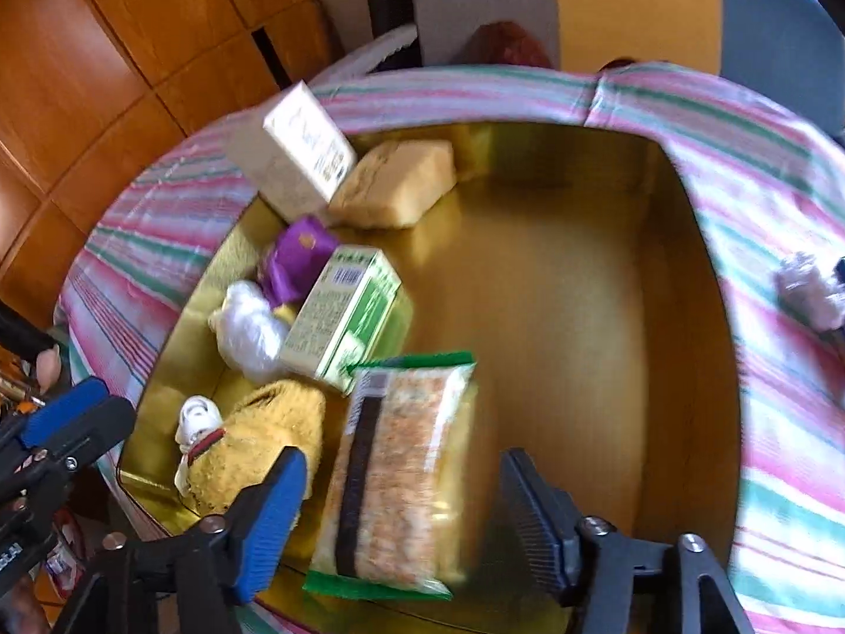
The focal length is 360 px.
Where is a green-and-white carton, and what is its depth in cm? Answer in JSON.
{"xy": [347, 317], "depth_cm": 16.7}
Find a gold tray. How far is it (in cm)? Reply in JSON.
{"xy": [581, 240], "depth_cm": 19.0}
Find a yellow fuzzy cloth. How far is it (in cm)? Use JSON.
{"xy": [264, 434], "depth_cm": 13.4}
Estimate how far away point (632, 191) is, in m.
0.19
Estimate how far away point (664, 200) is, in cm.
15.5
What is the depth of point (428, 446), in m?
0.13
